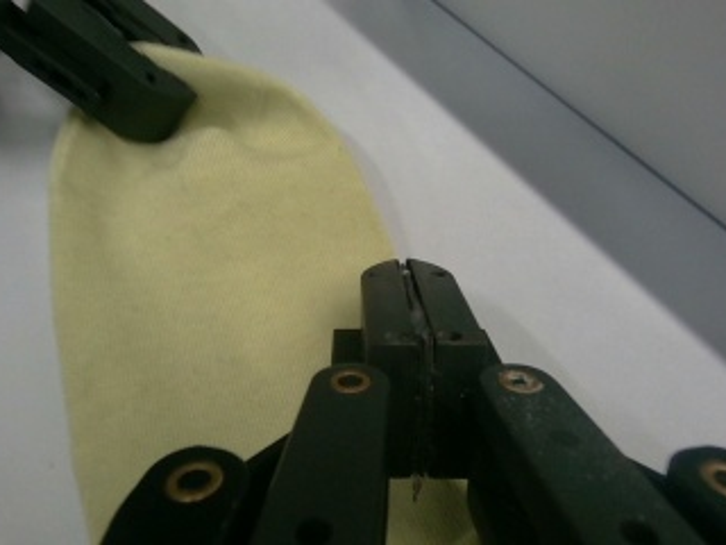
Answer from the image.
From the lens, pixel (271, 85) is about 0.130 metres away.
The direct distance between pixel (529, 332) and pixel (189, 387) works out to 0.077 metres.
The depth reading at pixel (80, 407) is 0.098 metres.
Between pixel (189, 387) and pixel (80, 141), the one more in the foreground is pixel (189, 387).
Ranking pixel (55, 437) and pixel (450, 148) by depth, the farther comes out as pixel (450, 148).
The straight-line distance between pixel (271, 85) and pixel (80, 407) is 0.089 metres.
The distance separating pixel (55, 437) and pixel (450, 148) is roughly 0.124 metres.
